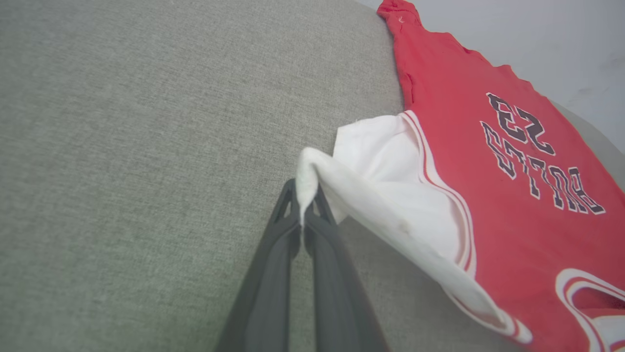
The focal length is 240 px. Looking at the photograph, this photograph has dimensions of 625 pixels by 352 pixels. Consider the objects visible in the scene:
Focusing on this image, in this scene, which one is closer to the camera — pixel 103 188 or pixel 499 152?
pixel 103 188

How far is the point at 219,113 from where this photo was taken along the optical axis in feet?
0.502

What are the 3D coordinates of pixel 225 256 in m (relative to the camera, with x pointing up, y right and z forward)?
(-0.044, -0.043, 0.119)

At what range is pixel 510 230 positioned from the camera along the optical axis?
180mm

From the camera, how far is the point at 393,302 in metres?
0.136

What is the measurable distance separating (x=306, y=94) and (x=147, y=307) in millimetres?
161

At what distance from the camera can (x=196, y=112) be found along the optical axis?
0.488 ft

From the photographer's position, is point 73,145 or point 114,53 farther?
point 114,53

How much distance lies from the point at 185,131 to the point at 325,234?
4.45 inches

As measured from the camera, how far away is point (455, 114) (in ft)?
0.791

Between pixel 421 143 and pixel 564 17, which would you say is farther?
pixel 564 17

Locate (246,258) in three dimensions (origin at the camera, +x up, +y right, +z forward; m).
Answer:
(-0.046, -0.033, 0.122)

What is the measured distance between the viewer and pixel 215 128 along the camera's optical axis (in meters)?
0.147

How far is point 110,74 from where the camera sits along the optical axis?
144 millimetres

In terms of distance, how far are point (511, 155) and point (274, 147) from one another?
247 millimetres

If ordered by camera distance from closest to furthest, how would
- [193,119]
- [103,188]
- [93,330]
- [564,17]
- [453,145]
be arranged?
[93,330] → [103,188] → [193,119] → [453,145] → [564,17]

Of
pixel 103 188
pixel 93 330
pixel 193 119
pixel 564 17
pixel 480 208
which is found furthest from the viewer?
pixel 564 17

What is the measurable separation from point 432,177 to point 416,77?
126mm

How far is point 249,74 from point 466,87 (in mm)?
263

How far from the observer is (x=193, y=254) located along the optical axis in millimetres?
115

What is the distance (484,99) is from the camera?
28.8 cm

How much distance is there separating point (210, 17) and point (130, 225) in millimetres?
181

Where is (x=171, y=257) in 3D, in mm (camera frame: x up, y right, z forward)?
(-43, -66, 112)
